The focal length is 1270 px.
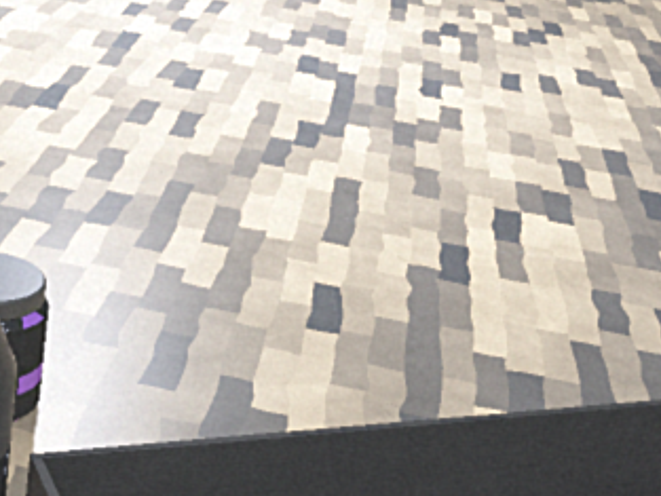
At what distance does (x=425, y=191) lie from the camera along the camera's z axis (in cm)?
138.0

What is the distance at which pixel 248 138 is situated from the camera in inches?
56.61

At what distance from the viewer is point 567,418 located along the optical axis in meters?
0.640

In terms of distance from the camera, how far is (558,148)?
1.587 m

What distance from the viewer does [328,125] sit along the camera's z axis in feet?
5.004

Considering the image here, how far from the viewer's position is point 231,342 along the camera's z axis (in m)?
0.995

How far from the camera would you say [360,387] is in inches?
38.21
